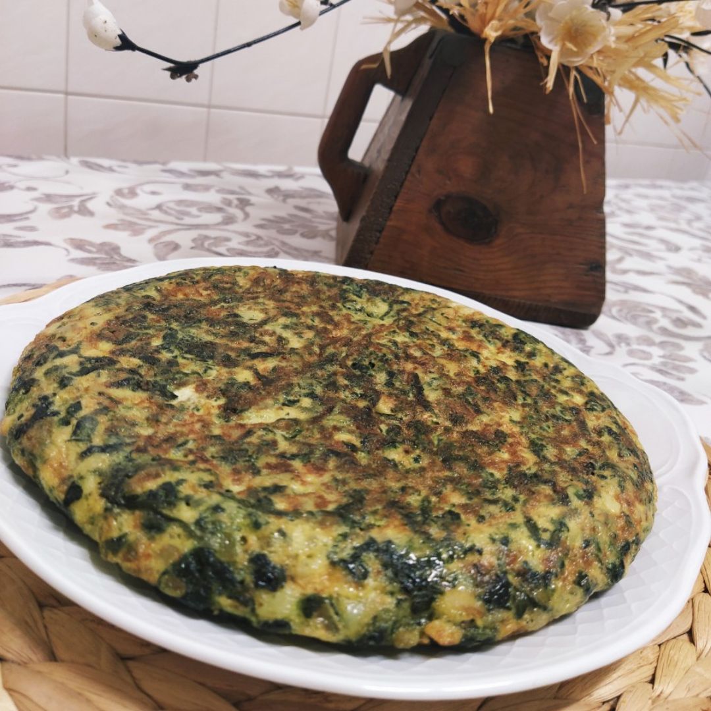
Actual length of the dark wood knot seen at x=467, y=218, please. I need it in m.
It's 0.030m long.
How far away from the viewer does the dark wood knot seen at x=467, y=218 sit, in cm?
Its depth is about 52.2cm.
